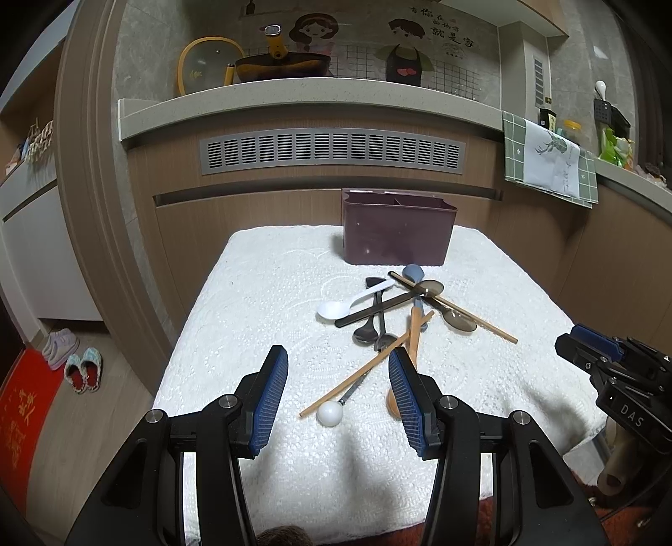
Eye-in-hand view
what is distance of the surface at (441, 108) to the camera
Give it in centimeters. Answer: 42.0
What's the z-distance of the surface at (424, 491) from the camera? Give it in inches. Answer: 5.5
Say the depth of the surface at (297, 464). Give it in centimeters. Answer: 16.4
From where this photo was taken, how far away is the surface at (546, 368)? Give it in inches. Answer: 9.0
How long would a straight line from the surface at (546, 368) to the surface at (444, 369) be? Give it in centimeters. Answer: 14.8
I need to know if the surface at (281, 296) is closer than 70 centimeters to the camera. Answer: Yes
